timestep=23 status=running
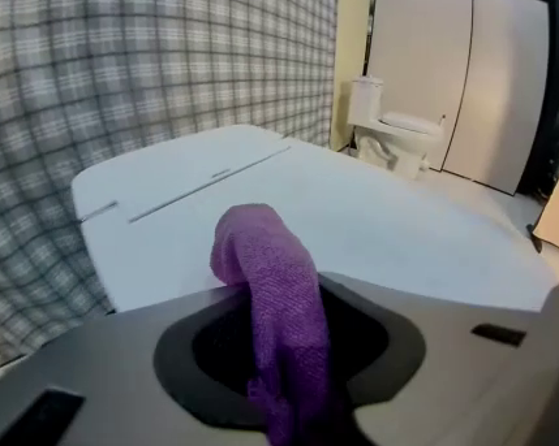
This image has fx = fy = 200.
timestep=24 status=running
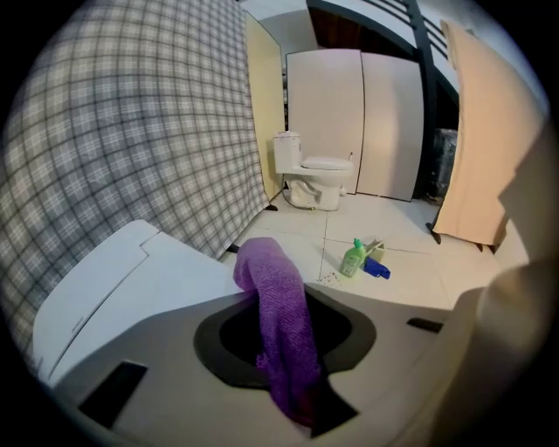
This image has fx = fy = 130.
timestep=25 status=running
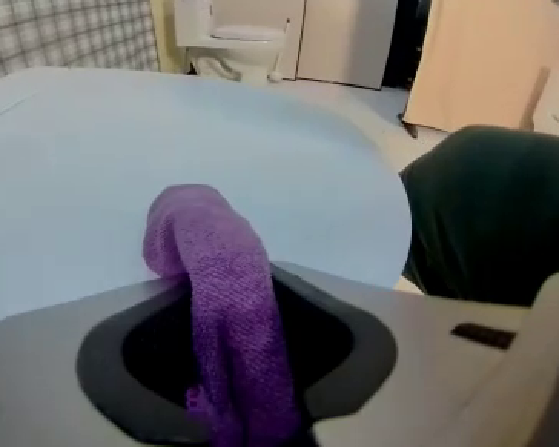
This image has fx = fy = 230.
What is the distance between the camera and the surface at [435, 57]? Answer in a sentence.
Measured from the camera, the surface at [435, 57] is 0.965 m away.
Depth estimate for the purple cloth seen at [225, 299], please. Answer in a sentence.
The z-distance from the camera to the purple cloth seen at [225, 299] is 0.092 m.
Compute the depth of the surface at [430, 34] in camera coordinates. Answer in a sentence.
The camera's distance to the surface at [430, 34] comes out to 0.875 m.
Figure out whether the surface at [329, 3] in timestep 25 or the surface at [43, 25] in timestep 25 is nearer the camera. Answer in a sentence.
Out of the surface at [43, 25] in timestep 25 and the surface at [329, 3] in timestep 25, closest to the camera is the surface at [43, 25] in timestep 25.
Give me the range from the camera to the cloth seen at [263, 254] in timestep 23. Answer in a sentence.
The cloth seen at [263, 254] in timestep 23 sits 0.101 m from the camera.
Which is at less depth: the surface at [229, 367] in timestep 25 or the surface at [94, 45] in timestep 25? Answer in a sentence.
Measured from the camera, the closer of the surface at [229, 367] in timestep 25 and the surface at [94, 45] in timestep 25 is the surface at [229, 367] in timestep 25.
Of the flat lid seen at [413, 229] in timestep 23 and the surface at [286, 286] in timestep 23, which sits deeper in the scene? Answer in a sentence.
As for the flat lid seen at [413, 229] in timestep 23 and the surface at [286, 286] in timestep 23, the farther away is the flat lid seen at [413, 229] in timestep 23.
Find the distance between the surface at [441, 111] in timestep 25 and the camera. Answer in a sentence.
The surface at [441, 111] in timestep 25 lies at roughly 1.199 m from the camera.
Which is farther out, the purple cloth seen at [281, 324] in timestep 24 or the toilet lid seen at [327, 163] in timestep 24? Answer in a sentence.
Of the purple cloth seen at [281, 324] in timestep 24 and the toilet lid seen at [327, 163] in timestep 24, the more distant from the viewpoint is the toilet lid.
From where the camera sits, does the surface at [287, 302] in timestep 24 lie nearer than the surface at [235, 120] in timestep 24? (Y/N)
Y.
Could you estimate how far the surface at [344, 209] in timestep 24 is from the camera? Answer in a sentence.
The camera is separated from the surface at [344, 209] in timestep 24 by 1.130 m.
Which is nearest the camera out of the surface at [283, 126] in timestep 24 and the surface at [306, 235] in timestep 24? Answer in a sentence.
Looking at the surface at [283, 126] in timestep 24 and the surface at [306, 235] in timestep 24, what sits nearer the lens is the surface at [306, 235] in timestep 24.
